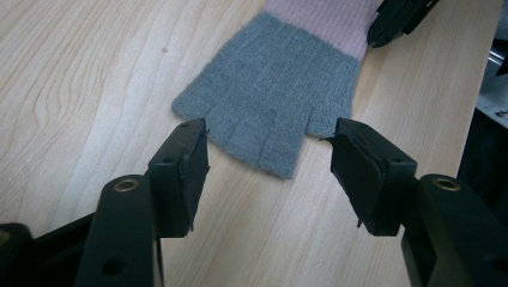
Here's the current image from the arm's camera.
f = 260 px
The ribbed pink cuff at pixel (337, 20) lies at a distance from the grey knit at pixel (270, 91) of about 8.7 centimeters.
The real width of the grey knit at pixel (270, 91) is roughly 9.7 centimeters.
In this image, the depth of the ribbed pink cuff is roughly 21.0 centimeters.
